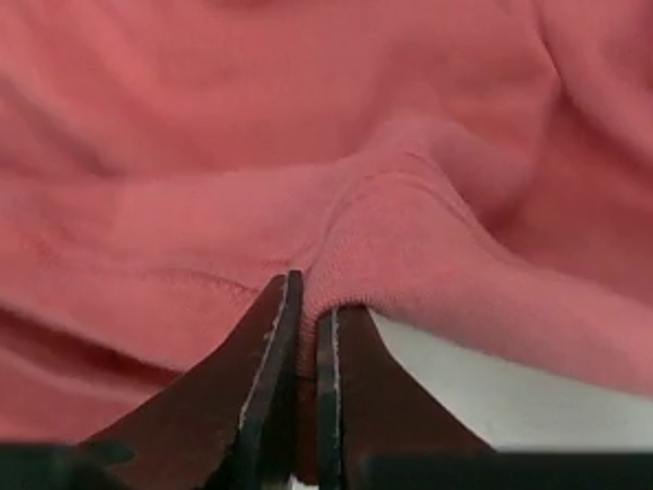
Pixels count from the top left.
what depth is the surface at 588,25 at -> Roughly 23.0cm.
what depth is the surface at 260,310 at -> Roughly 12.9cm.
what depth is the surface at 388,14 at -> Roughly 24.9cm.
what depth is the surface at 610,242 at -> Roughly 23.7cm.
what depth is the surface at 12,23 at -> Roughly 28.8cm.
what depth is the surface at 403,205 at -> Roughly 16.9cm.
